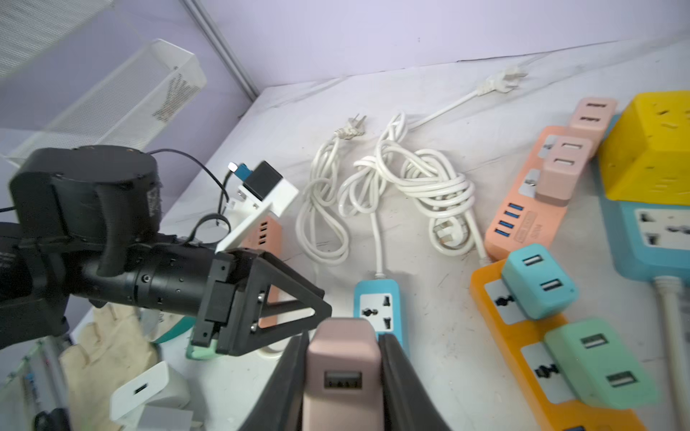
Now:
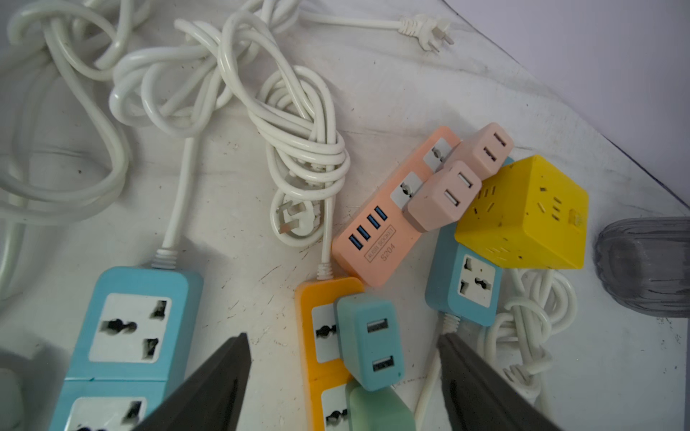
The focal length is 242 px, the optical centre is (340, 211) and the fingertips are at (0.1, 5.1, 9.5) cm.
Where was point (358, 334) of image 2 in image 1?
[519, 273]
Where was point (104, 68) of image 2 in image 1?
[330, 199]
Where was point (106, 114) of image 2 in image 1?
[333, 220]
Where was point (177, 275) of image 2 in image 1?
[390, 280]
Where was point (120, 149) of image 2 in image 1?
[344, 230]
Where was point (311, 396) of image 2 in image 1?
[511, 352]
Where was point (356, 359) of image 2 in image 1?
[527, 293]
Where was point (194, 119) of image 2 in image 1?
[371, 203]
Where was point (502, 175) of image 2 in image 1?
[617, 127]
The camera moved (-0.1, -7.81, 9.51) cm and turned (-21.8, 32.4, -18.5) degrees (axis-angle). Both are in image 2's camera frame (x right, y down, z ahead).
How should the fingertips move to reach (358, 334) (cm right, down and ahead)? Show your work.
Match in image 1: (519, 273)
Lens distortion: small
With the camera's turn undone = (519, 273) rotated by (21.8, -32.4, 18.5) degrees = (346, 198)
Disparity in y = 198 - 334 = -136 px
Pixels from centre = 198 - 211 = -13 px
Depth = (focal length * move down - pixels from centre * move ahead) / disparity = (242 * (-7.81) - (-13) * 9.51) / (-136) = (-1890.02 - (-123.63)) / (-136) = -1766.39 / (-136) = 13.0 cm
Right of the camera ~ 0.9 cm
Down from the camera ~ 6.2 cm
Offset = (right, down, depth) - fingertips = (0.9, 6.2, 13.0) - (0.1, 5.1, 9.5) = (0.8, 1.1, 3.5) cm
Is that point where the fingertips would close? no
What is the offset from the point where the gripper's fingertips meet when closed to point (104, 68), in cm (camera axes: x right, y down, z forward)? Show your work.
Match in image 1: (330, 199)
Lens distortion: small
With the camera's turn undone = (330, 199) rotated by (21.8, -32.4, 18.5) degrees = (187, 53)
Disparity in x = 187 - 104 = 83 px
Pixels from centre = 187 - 340 = -153 px
Depth = (focal length * move right - pixels from centre * move ahead) / disparity = (242 * (-0.1) - (-153) * 9.51) / 83 = (-24.2 - (-1455.03)) / 83 = 1430.83 / 83 = 17.2 cm
Right of the camera ~ -16.9 cm
Down from the camera ~ -9.4 cm
Offset = (right, down, depth) - fingertips = (-16.9, -9.4, 17.2) - (0.1, 5.1, 9.5) = (-17.0, -14.5, 7.7) cm
Is that point where the fingertips would close? no
